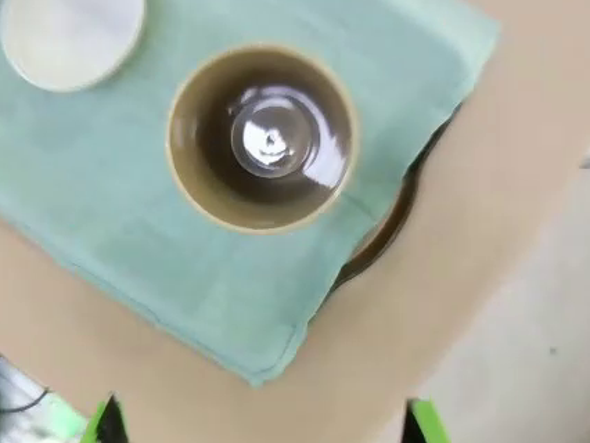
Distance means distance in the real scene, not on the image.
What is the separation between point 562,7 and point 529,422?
140.8 centimetres

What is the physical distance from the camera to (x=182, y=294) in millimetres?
390

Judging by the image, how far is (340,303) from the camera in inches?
16.01

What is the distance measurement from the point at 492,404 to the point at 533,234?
1.189 m

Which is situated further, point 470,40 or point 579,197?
point 579,197

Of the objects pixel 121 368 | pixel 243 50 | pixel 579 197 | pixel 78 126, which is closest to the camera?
pixel 243 50

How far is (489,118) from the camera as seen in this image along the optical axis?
379 mm

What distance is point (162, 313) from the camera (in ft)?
1.314

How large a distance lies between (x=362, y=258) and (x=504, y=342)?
114.8 cm

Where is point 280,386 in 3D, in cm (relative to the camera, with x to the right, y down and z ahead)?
(-1.2, 14.4, 42.2)

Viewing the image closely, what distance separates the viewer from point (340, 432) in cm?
42.9

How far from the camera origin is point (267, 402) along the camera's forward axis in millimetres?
424

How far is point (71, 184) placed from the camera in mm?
381

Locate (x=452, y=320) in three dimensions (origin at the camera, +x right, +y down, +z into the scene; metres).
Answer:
(0.135, 0.082, 0.408)

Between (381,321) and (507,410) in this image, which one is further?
(507,410)

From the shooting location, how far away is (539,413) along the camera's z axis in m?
1.383

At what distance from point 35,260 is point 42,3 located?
222 millimetres
